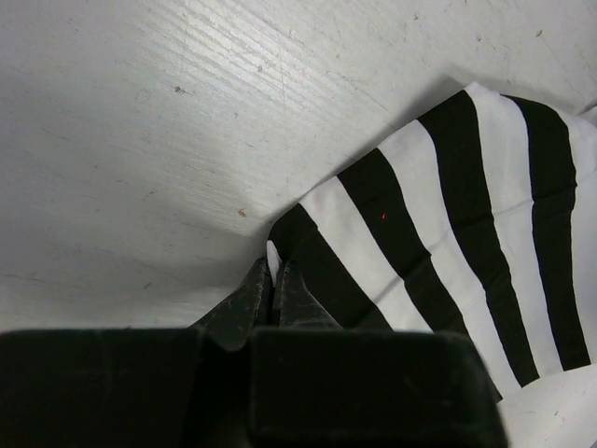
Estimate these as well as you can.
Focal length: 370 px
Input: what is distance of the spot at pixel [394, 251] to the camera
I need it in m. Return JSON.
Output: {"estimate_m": 0.174}
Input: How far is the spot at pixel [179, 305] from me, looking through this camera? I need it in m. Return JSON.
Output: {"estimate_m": 0.142}
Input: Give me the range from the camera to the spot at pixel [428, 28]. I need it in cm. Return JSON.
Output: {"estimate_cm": 13.1}
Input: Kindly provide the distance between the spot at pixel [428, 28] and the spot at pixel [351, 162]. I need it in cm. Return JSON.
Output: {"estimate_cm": 5.5}
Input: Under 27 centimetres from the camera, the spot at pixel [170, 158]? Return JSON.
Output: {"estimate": true}
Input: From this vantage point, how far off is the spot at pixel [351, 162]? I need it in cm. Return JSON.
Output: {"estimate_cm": 14.5}
